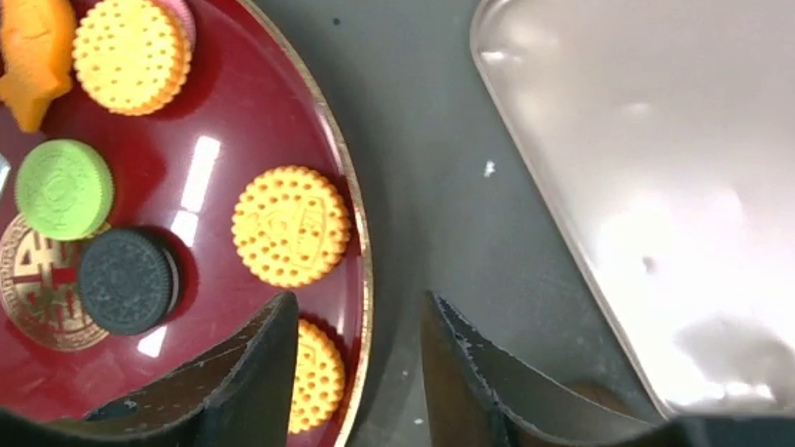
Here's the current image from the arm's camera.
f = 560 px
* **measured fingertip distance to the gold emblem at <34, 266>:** 0.19 m
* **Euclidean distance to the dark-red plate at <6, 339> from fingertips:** 0.21 m
